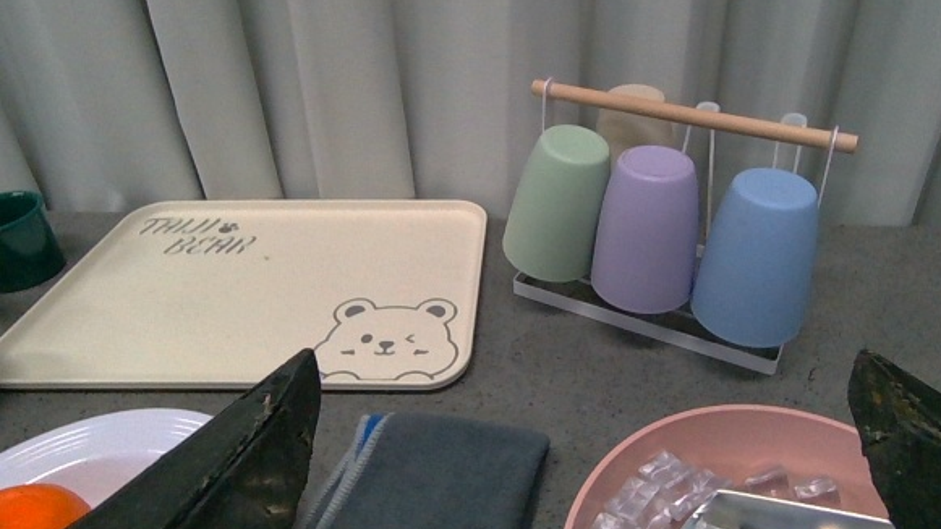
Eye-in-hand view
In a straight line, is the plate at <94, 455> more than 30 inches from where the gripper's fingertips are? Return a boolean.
false
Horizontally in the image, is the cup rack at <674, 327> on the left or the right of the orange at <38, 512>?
right
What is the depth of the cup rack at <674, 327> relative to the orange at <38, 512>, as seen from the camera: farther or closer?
farther
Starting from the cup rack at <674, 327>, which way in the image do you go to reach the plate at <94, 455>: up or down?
down
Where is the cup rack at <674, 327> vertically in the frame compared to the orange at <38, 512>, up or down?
up
